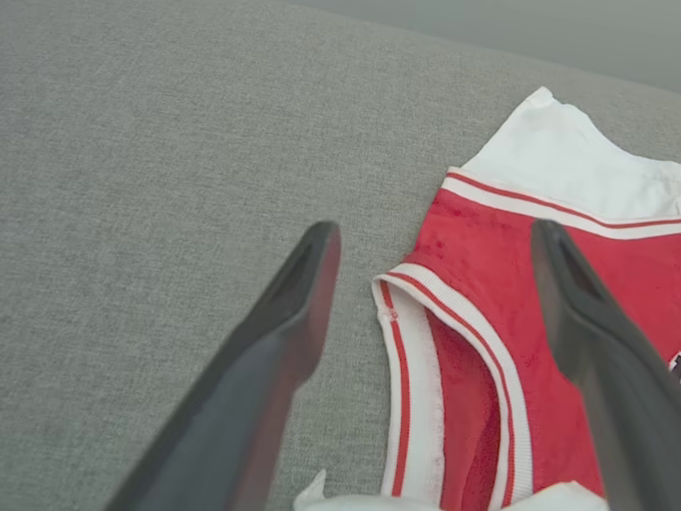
Input: How far from the camera would you say the point at x=4, y=3 is?
[a] 28 inches
[b] 15 inches
Output: b
Input: How far from the camera would you say the point at x=618, y=216 is?
[a] 33 inches
[b] 6 inches
[c] 11 inches
[d] 19 inches
Output: c
Input: How far from the camera would you say the point at x=462, y=235 is?
[a] 4 inches
[b] 10 inches
Output: b
Input: How far from the camera would you say the point at x=490, y=345 is?
[a] 8 inches
[b] 27 inches
[c] 15 inches
[d] 48 inches
Output: a
Input: How far from the camera would you say the point at x=46, y=382 is?
[a] 5 inches
[b] 8 inches
Output: b
Input: How far from the camera would you say the point at x=418, y=194 is?
[a] 11 inches
[b] 5 inches
Output: a
Input: does the point at x=232, y=485 sit further than 1 inch away from the lens
[a] Yes
[b] No
Output: a
Input: In three-dimensional space, how far apart are the point at x=4, y=3 and the point at x=46, y=382?
[a] 12 inches
[b] 8 inches
Output: a
